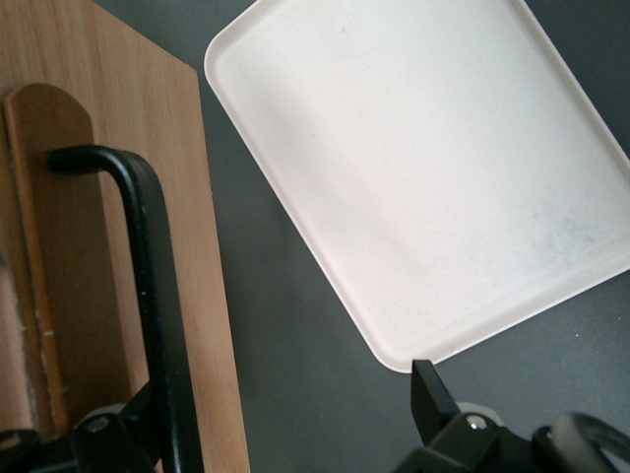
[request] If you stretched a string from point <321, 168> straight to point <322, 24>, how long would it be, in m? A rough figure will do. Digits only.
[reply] 0.14
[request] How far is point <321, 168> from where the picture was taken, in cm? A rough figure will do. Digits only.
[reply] 38
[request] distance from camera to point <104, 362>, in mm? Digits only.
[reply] 134
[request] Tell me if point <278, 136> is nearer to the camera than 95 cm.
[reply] yes
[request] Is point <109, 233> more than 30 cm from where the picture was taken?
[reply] no
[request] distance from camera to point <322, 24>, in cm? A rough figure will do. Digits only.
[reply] 36
